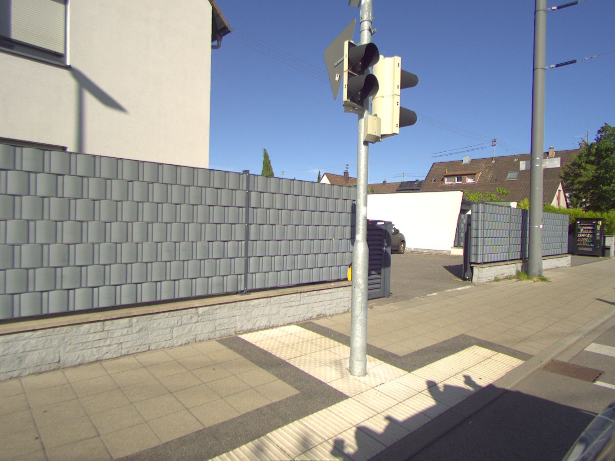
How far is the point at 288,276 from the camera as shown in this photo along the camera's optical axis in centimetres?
518

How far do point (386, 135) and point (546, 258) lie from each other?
11032 mm

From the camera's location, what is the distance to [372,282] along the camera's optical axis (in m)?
6.92

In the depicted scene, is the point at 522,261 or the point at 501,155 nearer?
the point at 522,261

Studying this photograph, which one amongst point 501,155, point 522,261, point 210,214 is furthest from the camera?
point 501,155

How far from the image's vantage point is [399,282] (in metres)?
8.74

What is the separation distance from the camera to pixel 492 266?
9559mm

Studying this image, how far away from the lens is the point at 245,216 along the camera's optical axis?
15.5 ft

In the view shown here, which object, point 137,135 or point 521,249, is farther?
point 521,249

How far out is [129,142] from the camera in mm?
8559

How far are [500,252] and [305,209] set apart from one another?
6907 mm

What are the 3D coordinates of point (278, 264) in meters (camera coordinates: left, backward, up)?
(0.39, -5.10, -0.44)

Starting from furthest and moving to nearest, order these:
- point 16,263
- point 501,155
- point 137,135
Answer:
point 501,155
point 137,135
point 16,263

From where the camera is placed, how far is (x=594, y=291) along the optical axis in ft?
28.7

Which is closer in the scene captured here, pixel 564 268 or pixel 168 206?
pixel 168 206

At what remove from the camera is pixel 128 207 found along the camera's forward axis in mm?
3782

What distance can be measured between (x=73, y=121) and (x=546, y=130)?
1172 cm

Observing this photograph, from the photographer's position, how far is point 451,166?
2140 inches

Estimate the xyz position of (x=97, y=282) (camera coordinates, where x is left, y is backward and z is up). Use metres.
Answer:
(1.99, -3.59, -0.48)

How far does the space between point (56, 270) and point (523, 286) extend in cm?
918

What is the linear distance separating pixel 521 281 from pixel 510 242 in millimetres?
1350

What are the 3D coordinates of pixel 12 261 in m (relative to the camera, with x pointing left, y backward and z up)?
(2.46, -3.16, -0.24)

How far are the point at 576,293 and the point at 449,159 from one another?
5087 cm
